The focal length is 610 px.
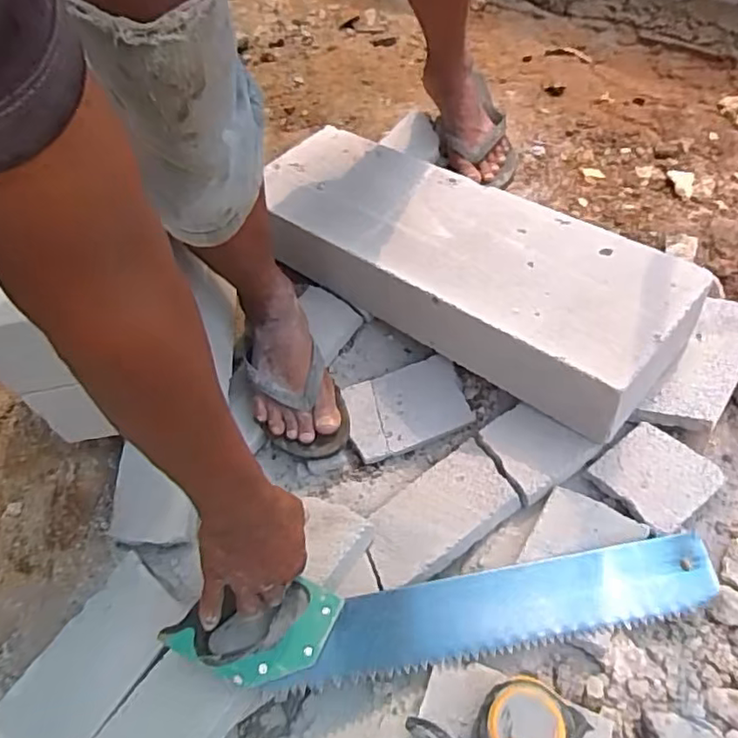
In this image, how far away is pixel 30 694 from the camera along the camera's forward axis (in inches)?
24.02

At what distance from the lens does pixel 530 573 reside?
0.59 metres

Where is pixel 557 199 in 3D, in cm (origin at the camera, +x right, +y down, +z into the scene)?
(29.4, -26.4, 93.8)

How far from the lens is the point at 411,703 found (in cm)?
57.1

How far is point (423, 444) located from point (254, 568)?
0.32 m

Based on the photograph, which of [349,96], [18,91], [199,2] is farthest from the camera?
[349,96]

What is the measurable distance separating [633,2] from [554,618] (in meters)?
1.33

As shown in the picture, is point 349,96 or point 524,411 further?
point 349,96

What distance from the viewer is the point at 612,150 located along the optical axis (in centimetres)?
102.8

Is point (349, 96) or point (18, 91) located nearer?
point (18, 91)

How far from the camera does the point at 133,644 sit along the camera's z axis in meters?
0.65

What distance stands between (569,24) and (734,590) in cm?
125.0

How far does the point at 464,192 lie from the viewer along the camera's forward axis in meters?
0.80

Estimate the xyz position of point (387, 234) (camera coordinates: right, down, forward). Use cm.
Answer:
(2.3, -17.0, 76.4)

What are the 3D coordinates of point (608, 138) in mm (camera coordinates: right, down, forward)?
(422, -405, 1057)

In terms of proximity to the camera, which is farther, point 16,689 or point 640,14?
point 640,14

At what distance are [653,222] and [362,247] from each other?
1.495 feet

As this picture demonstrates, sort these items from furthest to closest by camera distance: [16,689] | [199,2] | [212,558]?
[16,689], [212,558], [199,2]

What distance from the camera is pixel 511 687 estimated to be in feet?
1.65

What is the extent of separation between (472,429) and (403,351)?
5.93 inches

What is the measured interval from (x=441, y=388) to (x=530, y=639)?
1.051 ft

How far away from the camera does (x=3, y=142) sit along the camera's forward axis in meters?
0.21

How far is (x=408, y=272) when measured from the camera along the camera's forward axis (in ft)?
2.35
